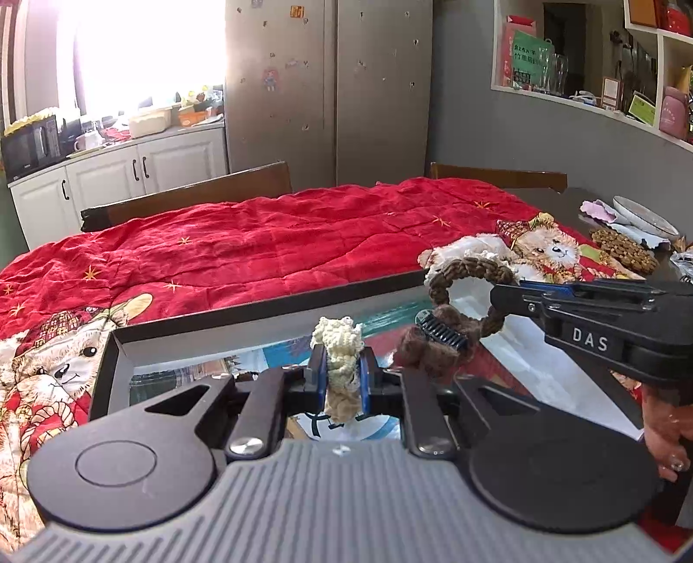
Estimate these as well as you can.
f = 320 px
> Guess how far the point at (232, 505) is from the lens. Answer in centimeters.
4.2
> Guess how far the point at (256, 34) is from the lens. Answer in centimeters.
93.8
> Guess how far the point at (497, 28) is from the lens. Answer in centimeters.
88.8
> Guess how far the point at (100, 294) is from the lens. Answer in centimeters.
28.3
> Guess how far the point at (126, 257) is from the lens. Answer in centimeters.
33.6
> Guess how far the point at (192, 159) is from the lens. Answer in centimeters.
141.9
